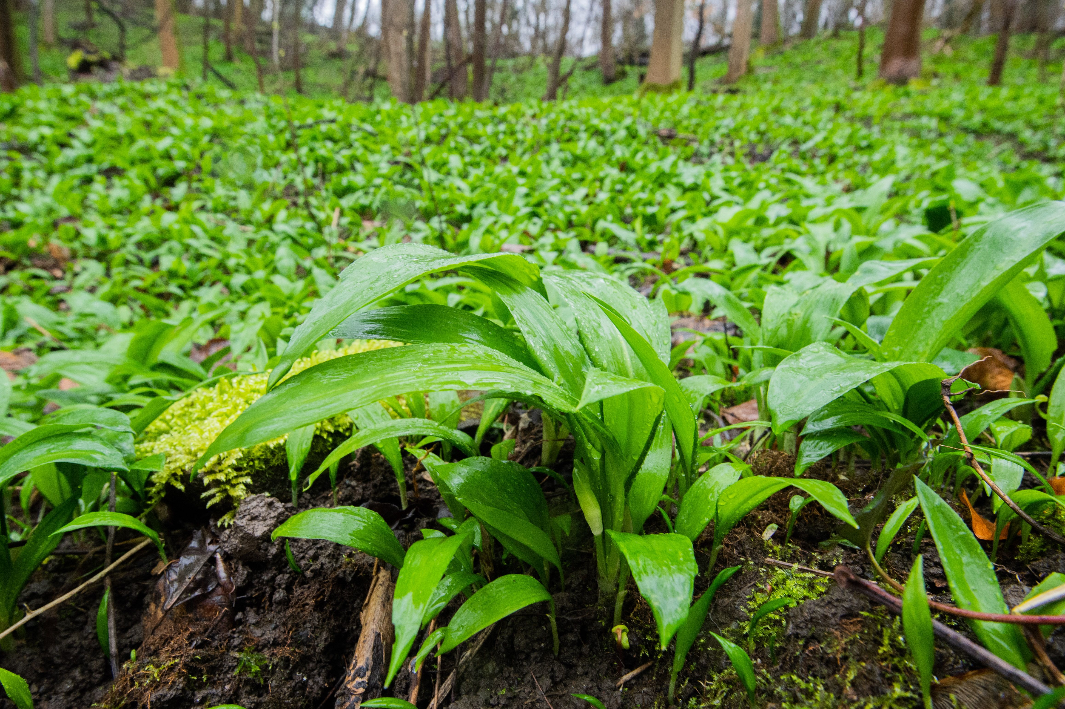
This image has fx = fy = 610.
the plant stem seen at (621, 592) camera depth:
35 centimetres
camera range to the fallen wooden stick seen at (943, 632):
25 centimetres
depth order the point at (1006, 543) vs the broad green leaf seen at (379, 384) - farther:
The point at (1006, 543)
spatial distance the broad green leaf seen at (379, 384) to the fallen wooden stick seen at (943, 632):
26 centimetres
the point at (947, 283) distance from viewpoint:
41 centimetres
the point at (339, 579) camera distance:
43 centimetres
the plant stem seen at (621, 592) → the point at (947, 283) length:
30 centimetres
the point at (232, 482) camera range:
48 centimetres
